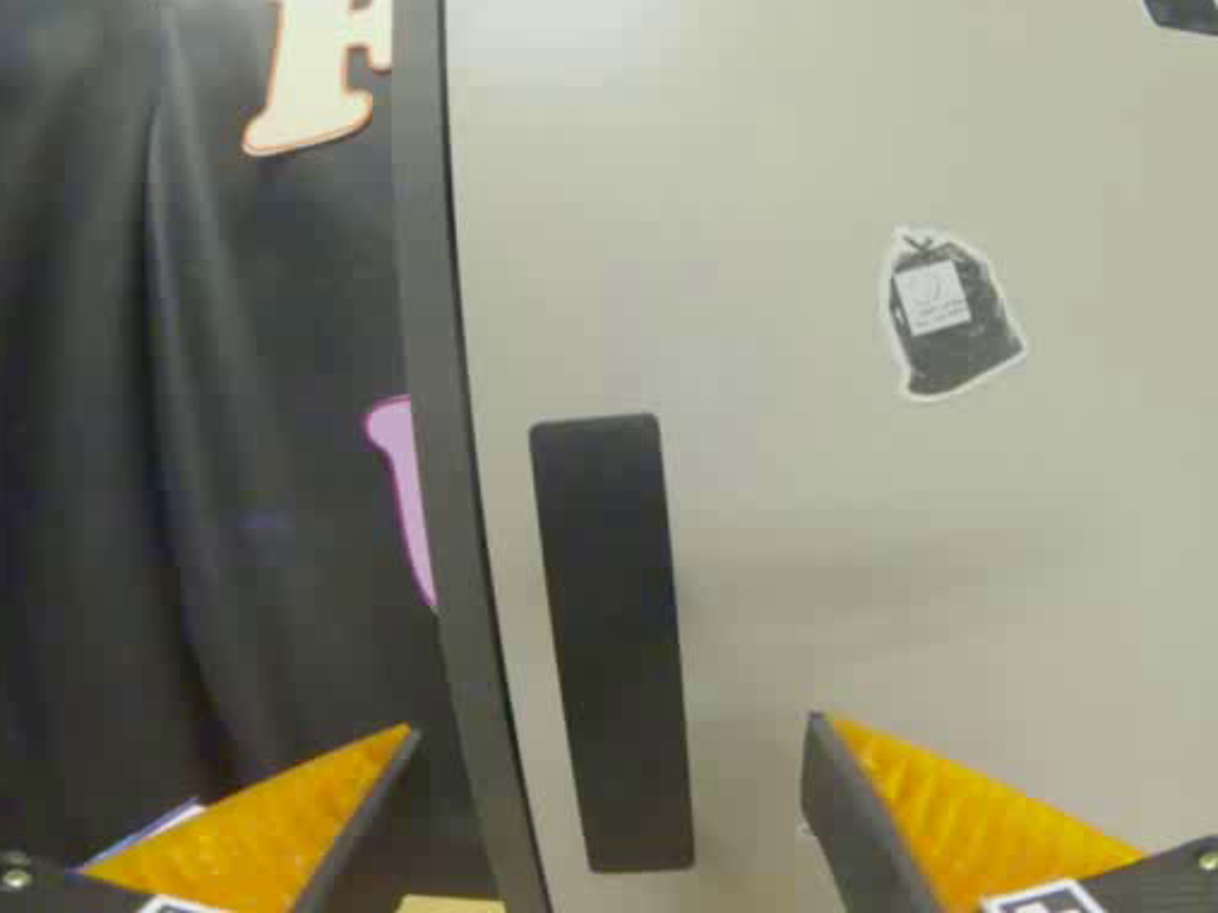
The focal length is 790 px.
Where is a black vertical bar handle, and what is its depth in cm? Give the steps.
Pixel: (596, 462)
Endpoints: (555, 651), (677, 639)
Size in the image = sqrt((677 - 555)^2 + (651 - 639)^2) = 123 px
Actual size ≈ 3.4 cm
Depth = focal length * actual size / size in the image = 790 * 3.4 / 123 = 21.8 cm
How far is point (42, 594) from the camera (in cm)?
59.1
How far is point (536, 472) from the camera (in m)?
0.212
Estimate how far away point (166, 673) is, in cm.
71.6
